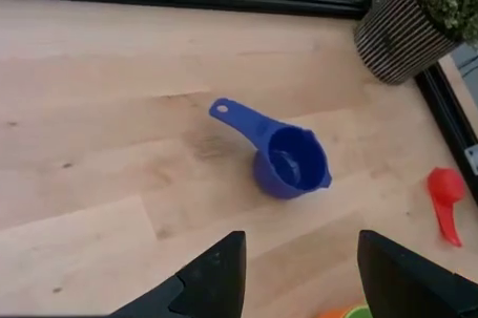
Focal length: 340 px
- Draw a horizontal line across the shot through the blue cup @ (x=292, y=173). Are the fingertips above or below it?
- below
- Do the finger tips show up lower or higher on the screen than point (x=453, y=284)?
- higher
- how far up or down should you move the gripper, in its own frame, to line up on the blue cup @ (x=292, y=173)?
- down by 6.0 centimetres
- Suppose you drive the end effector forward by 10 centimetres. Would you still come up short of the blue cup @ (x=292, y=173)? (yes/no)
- yes
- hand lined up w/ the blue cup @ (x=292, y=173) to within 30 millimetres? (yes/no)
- no
